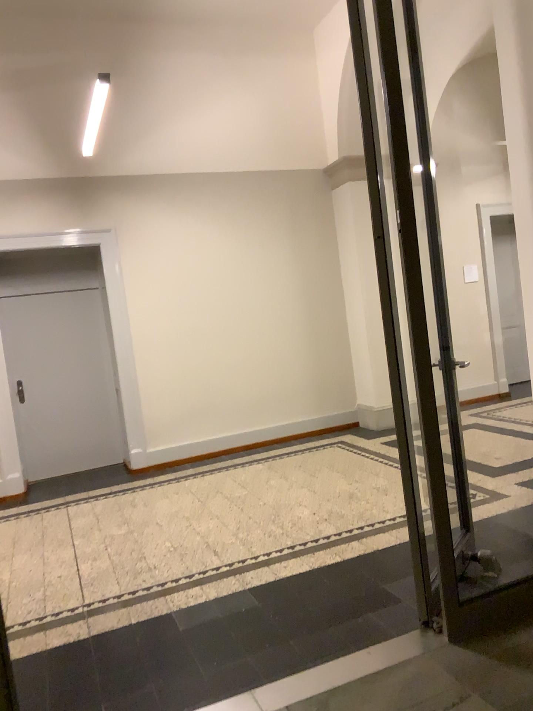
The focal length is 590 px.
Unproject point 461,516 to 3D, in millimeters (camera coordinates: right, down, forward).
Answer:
(818, 706, 2475)

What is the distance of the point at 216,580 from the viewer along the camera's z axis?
3.31 meters

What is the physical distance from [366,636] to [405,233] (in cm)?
171

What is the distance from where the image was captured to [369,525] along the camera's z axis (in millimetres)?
3820

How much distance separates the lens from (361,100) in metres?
2.39

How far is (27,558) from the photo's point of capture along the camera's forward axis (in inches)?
156

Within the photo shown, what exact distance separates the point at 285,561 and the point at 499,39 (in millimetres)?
3053

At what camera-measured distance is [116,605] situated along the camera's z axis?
314 cm

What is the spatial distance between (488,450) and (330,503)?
1.54 meters

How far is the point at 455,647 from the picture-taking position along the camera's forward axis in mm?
2375

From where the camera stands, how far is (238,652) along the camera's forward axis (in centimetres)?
254

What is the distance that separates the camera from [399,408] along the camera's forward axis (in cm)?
254

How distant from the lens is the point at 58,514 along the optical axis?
4922 millimetres

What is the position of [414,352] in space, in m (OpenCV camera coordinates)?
(0.62, 0.02, 2.47)

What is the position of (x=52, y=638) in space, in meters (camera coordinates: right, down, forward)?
(-1.03, 1.41, 2.86)

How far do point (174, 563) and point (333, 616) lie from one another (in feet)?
4.03

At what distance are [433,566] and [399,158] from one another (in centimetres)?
169

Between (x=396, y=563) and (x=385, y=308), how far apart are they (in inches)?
60.8
